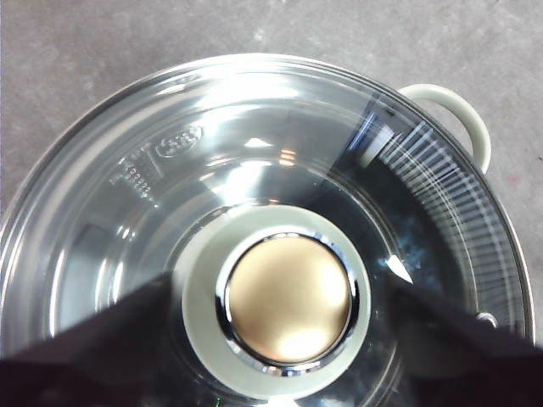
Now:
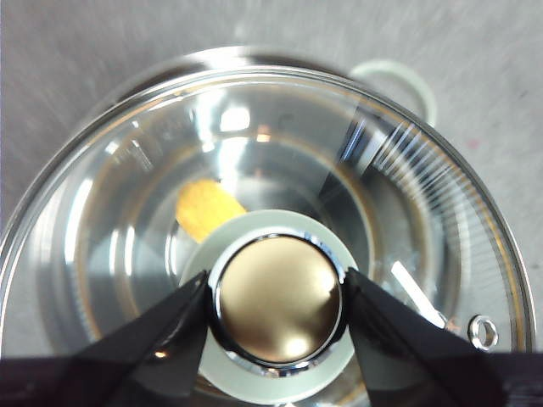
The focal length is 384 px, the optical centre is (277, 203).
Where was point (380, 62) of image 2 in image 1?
[414, 80]
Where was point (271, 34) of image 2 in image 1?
[295, 41]
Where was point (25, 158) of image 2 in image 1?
[8, 166]
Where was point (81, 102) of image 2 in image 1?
[77, 106]
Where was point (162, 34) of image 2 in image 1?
[172, 34]
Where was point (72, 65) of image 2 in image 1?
[69, 64]
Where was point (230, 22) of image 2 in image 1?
[249, 25]
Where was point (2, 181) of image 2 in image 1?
out of view
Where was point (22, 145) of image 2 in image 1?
[7, 151]
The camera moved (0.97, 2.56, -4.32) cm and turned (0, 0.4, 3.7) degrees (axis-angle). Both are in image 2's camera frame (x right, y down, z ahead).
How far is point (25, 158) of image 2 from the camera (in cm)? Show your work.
In image 1: (8, 166)
Lens distortion: small
With the camera's turn undone = (8, 166) rotated by (0, -0.4, -3.7) degrees = (2, 183)
Disparity in y = 183 − 158 = 25 px
Pixels from centre = 183 − 203 = -20 px
Depth = (focal length × move down − pixels from centre × move ahead) ÷ disparity = (384 × 2.56 − (-20) × (-4.32)) ÷ 25 = (983.04 − 86.4) ÷ 25 = 896.64 ÷ 25 = 35.9 cm
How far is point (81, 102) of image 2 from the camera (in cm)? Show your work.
In image 1: (77, 106)
Lens distortion: small
With the camera's turn undone = (77, 106) rotated by (0, -0.4, -3.7) degrees = (68, 119)
Disparity in y = 119 − 102 = 17 px
Pixels from centre = 119 − 203 = -84 px
Depth = (focal length × move down − pixels from centre × move ahead) ÷ disparity = (384 × 2.56 − (-84) × (-4.32)) ÷ 17 = (983.04 − 362.88) ÷ 17 = 620.16 ÷ 17 = 36.5 cm
